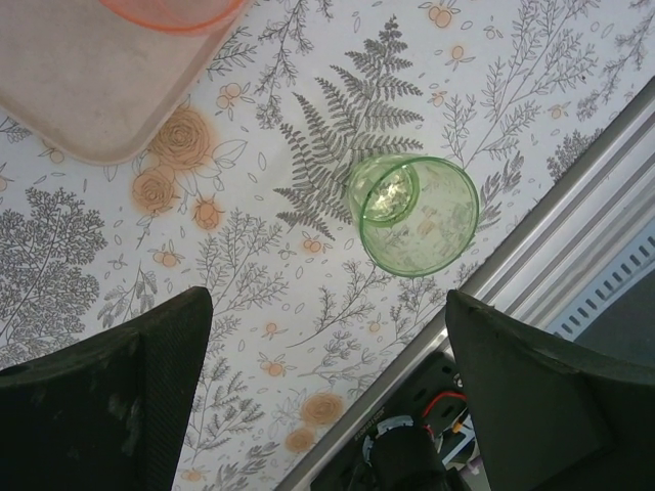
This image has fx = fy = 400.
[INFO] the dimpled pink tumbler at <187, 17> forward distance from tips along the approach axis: 7.0 inches
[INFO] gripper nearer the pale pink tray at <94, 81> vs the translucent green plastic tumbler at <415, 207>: the translucent green plastic tumbler
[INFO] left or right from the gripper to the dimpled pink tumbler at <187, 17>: left
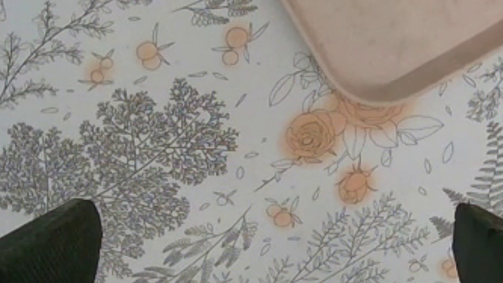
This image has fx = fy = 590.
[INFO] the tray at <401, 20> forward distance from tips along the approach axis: 6.4 inches
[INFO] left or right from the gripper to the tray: right
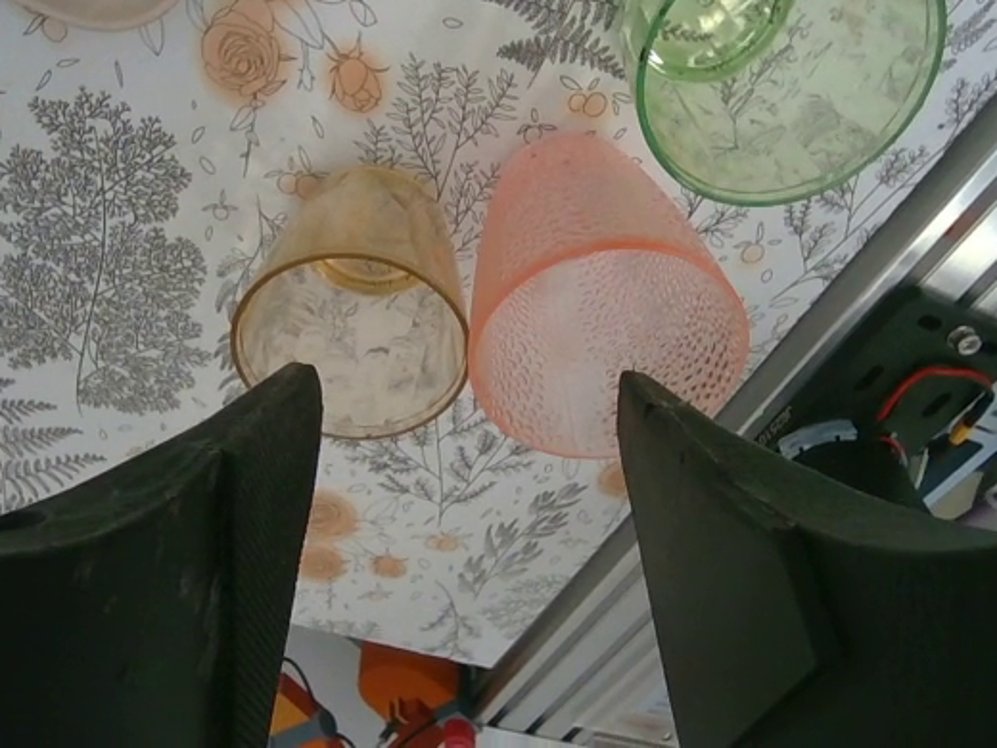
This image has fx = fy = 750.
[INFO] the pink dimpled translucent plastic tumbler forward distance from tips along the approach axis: 1.8 inches
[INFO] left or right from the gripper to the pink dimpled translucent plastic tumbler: right
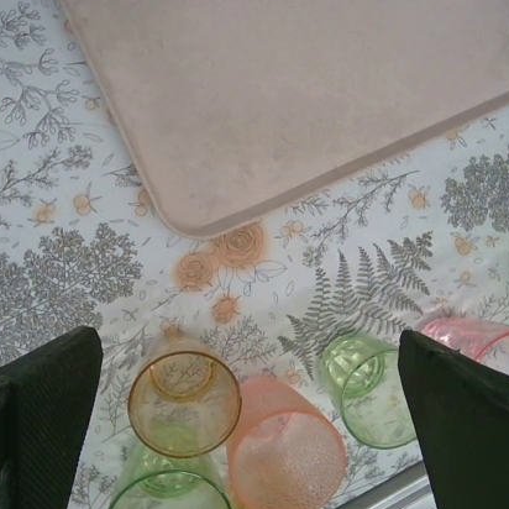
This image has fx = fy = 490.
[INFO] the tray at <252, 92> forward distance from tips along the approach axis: 10.2 inches
